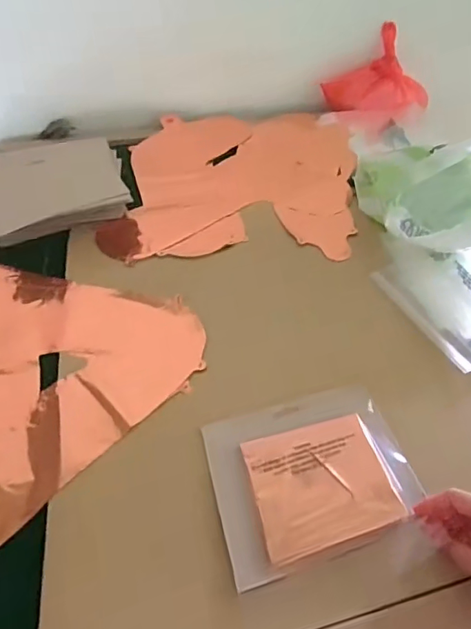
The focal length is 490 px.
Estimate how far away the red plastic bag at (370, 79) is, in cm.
106.0
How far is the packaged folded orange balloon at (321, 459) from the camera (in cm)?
50.3
